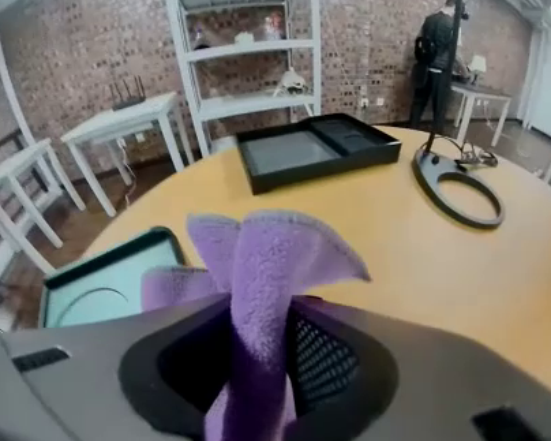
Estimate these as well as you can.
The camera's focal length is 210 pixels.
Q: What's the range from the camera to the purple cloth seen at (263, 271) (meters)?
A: 0.090 m.
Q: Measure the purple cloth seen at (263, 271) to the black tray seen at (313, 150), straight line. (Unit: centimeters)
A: 37.7 cm.
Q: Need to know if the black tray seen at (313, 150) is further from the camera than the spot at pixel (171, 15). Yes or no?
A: No.
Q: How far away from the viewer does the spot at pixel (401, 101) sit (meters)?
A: 2.158 m.
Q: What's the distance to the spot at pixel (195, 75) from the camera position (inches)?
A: 63.0 in.
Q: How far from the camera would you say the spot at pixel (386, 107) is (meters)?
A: 2.183 m.
